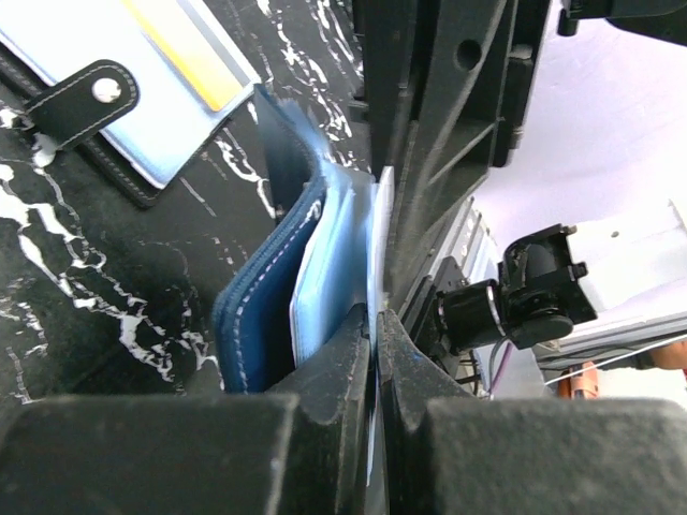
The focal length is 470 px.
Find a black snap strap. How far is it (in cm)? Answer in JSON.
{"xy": [79, 97], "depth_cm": 18.3}
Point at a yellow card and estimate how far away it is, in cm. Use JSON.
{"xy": [192, 48], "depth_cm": 27.5}
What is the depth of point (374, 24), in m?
0.15
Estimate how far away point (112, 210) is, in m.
0.21
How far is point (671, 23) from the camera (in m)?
0.22
